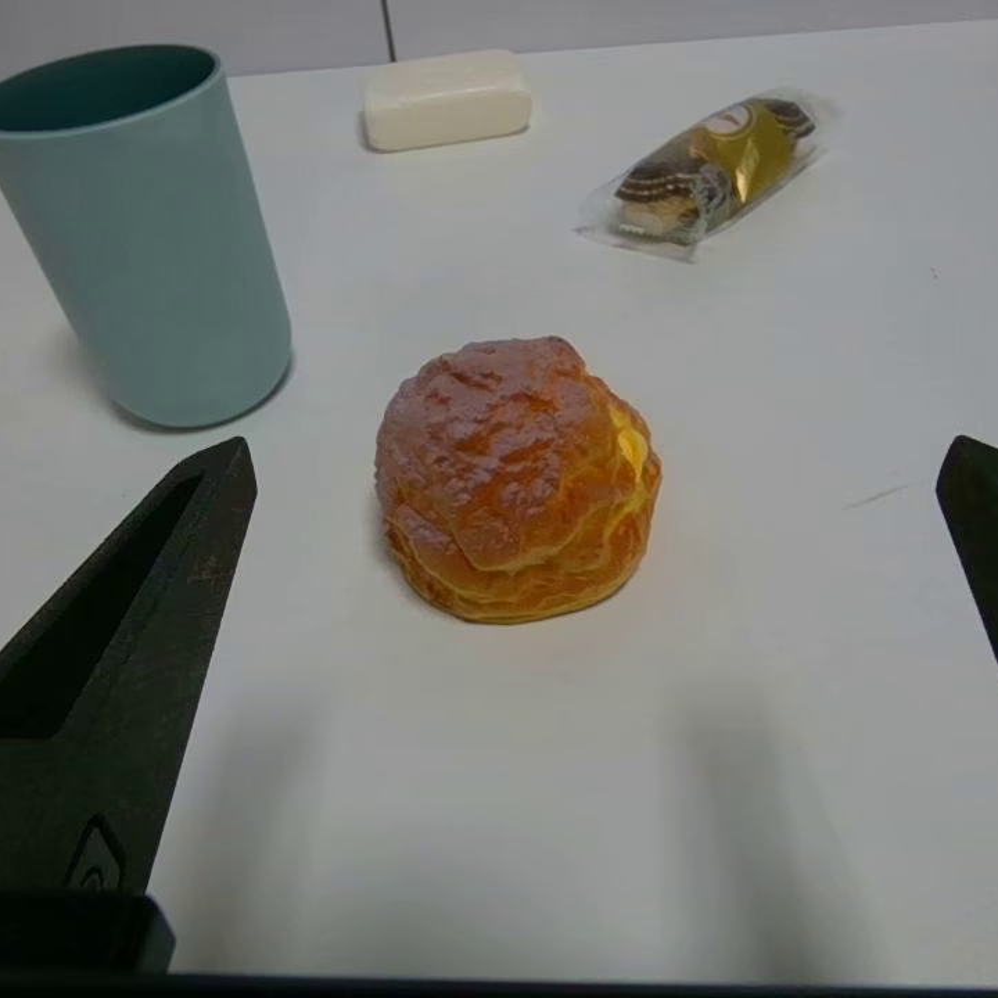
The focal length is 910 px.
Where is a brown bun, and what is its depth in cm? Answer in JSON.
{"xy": [516, 477], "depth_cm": 20.6}
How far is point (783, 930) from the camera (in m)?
0.17
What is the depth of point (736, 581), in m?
0.24
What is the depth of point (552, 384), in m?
0.22
